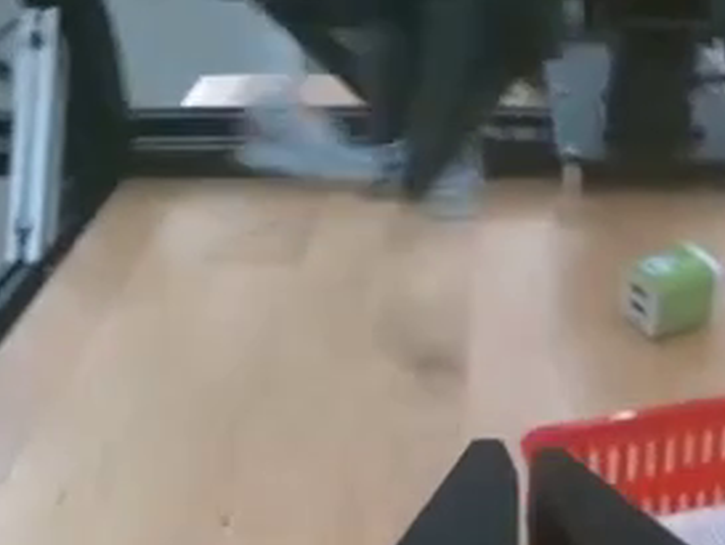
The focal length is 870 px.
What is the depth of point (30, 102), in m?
0.50
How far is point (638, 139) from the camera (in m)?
0.55
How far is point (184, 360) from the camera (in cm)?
41.6
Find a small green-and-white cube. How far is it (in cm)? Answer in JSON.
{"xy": [670, 288], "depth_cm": 40.9}
